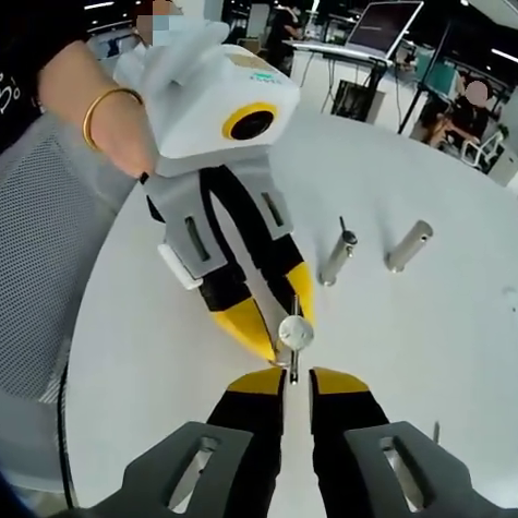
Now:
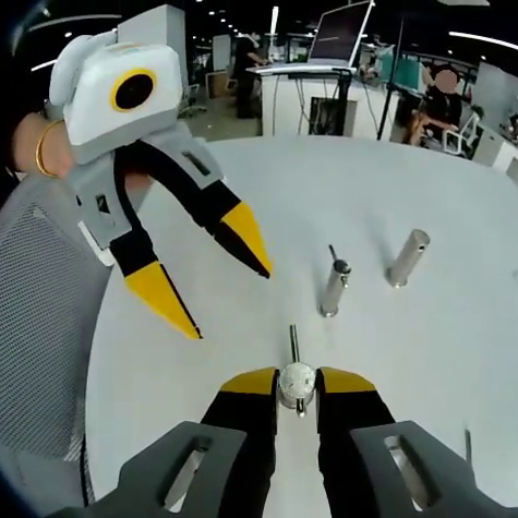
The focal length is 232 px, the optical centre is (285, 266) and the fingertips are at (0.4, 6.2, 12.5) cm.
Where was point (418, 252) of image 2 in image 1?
[420, 242]
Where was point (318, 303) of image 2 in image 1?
[318, 271]
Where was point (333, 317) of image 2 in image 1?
[329, 286]
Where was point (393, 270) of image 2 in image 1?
[392, 256]
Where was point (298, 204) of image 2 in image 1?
[315, 177]
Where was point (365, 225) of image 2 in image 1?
[375, 208]
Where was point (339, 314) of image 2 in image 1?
[336, 284]
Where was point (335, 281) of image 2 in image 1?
[340, 250]
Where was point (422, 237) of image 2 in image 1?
[426, 229]
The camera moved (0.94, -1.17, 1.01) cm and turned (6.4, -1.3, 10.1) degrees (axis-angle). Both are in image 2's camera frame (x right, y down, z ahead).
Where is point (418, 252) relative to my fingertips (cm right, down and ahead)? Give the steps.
Same point in image 1: (420, 242)
Lens distortion: too large to triangulate
Estimated depth ≈ 18.1 cm
Right of the camera ≈ 11.7 cm
Down from the camera ≈ -1.3 cm
Offset = (right, down, depth) - fingertips = (11.7, -1.3, 18.1) - (0.4, 6.2, 12.5) = (11.3, -7.5, 5.6) cm
Between the fingers? no
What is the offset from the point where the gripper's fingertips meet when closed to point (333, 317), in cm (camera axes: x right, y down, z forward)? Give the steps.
Same point in image 1: (329, 286)
Lens distortion: too large to triangulate
Estimated depth ≈ 20.0 cm
Right of the camera ≈ 4.2 cm
Down from the camera ≈ 4.6 cm
Offset = (right, down, depth) - fingertips = (4.2, 4.6, 20.0) - (0.4, 6.2, 12.5) = (3.8, -1.6, 7.5) cm
Between the fingers? no
